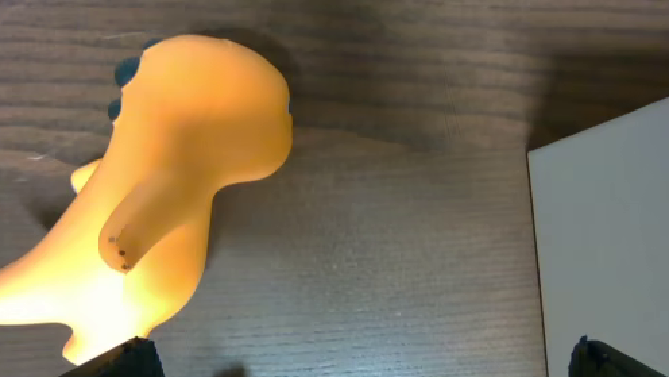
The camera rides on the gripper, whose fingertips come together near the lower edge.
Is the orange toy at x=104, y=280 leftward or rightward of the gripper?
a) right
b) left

b)

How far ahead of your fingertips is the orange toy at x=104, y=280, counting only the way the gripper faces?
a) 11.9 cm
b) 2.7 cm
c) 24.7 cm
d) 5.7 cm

d)

